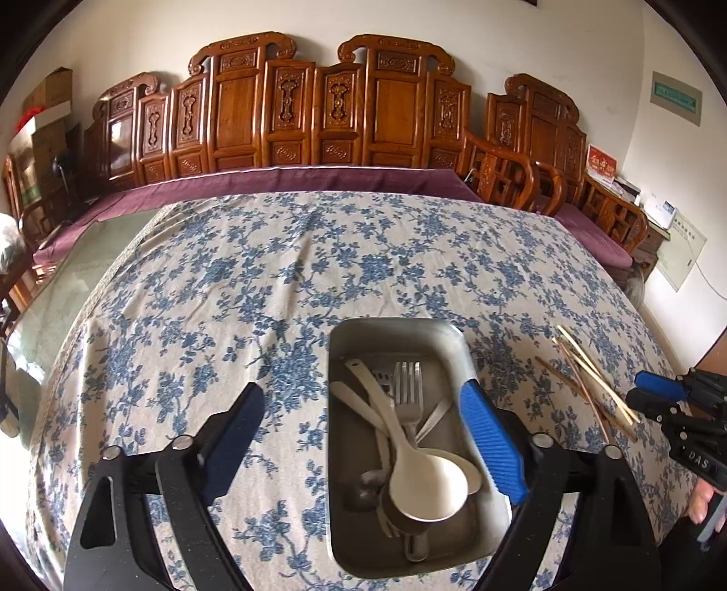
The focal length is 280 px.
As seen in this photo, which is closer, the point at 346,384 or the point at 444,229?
the point at 346,384

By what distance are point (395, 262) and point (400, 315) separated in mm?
108

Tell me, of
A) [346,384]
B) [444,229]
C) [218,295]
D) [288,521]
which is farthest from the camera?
[444,229]

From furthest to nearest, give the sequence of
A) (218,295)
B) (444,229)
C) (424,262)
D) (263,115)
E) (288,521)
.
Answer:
(263,115), (444,229), (424,262), (218,295), (288,521)

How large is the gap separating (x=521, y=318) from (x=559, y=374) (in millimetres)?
98

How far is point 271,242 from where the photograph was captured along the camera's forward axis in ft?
1.384

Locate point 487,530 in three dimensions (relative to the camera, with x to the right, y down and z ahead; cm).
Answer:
(9.7, 17.3, 15.1)

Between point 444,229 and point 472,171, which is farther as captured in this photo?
point 472,171

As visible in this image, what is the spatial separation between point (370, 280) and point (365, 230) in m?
0.132

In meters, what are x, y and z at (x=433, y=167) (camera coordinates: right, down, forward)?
(0.319, -0.644, 1.130)

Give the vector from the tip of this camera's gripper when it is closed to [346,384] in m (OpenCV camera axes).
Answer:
(-0.016, 0.037, 0.129)

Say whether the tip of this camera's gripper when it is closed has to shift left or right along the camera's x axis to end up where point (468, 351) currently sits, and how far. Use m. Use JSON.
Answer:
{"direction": "right", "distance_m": 0.092}

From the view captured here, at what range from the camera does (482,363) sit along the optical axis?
288 millimetres

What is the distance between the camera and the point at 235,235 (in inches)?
17.03

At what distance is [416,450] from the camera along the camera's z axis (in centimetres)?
19.7

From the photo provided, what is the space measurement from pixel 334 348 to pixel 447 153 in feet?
3.924

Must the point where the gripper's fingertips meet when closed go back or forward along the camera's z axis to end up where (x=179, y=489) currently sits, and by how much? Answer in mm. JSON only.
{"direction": "back", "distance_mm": 84}

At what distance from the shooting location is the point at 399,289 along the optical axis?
364 mm

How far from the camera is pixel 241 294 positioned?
0.336 m

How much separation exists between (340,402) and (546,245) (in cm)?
55.9

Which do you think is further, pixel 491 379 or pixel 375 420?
pixel 491 379

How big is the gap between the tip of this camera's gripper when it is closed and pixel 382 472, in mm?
118

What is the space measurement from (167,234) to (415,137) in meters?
1.055

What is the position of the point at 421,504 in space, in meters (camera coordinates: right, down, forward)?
(0.039, 0.132, 0.153)

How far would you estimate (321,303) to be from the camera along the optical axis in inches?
13.11

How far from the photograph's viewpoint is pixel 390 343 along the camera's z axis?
273mm

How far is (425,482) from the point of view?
0.556 feet
